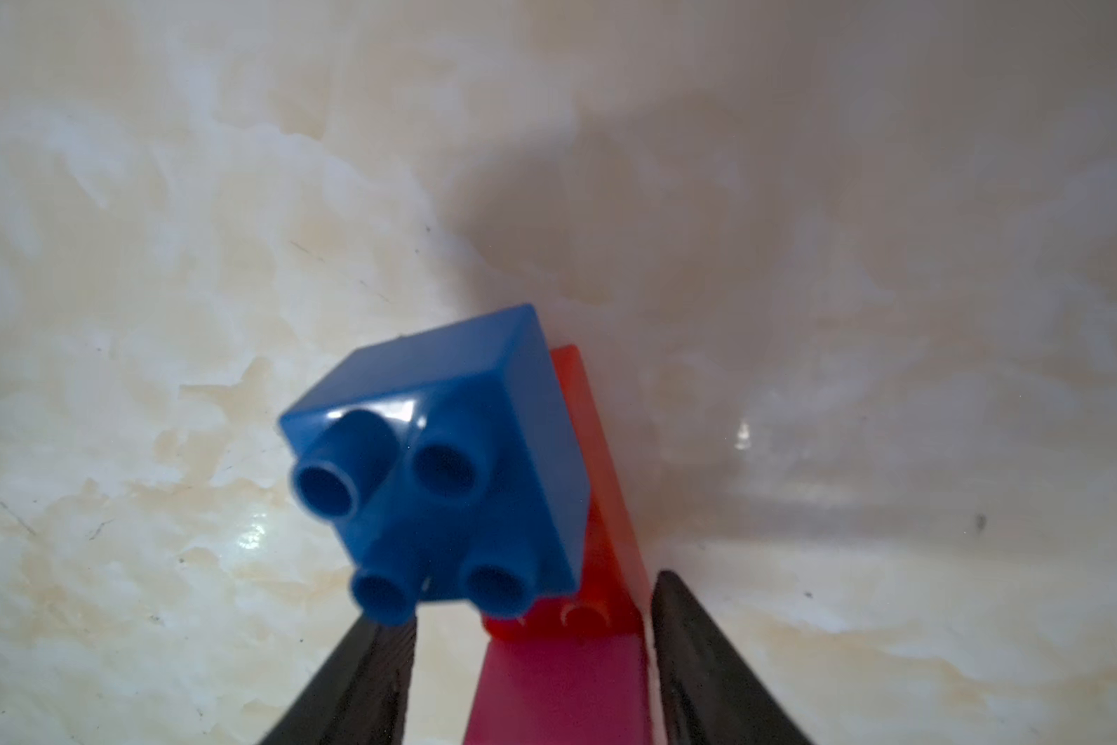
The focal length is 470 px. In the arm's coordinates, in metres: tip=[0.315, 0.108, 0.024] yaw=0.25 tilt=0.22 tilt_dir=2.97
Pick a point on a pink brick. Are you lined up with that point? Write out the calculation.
Pink brick: at (559, 705)
Spot straight below the gripper: (535, 607)
Gap right in the image: about 0.007 m
Gap up in the image: about -0.008 m
Image right, in the arm's axes = (cos(yaw), sin(yaw)) = (cos(0.25), sin(0.25)) = (0.969, 0.247)
Image up, in the arm's axes = (-sin(yaw), cos(yaw)) = (-0.247, 0.969)
Move = gap right * image right + gap up * image up = 0.007 * (0.969, 0.247) + (-0.008) * (-0.247, 0.969) = (0.009, -0.006) m
Target = tip + move = (0.315, 0.108) + (0.009, -0.006) = (0.324, 0.102) m
Distance to move = sqrt(0.009^2 + (-0.006)^2) = 0.011 m
Lined up (within 0.02 m)? 0.011 < 0.02, so yes
